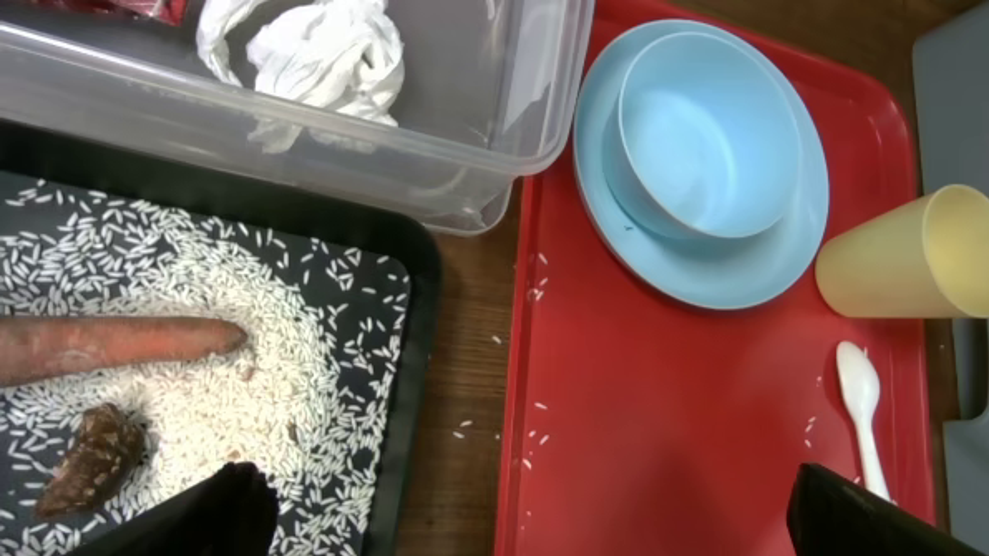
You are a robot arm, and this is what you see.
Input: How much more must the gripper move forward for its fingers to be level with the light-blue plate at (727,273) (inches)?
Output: Around 9.5 inches.
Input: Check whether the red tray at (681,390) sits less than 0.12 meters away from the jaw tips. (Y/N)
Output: N.
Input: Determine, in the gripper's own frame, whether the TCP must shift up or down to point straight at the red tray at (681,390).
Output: Down.
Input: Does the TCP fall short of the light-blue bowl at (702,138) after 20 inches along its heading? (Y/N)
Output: N.
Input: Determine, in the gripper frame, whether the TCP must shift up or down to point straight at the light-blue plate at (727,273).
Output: Down.
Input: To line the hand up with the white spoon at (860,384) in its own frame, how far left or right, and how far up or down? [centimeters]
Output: 21.9 centimeters to the right, 13.4 centimeters down.
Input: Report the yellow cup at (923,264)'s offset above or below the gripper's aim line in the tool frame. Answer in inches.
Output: 1.4 inches down.
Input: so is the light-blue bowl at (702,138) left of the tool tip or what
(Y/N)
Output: N.
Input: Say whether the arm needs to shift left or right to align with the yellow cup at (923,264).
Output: Right.
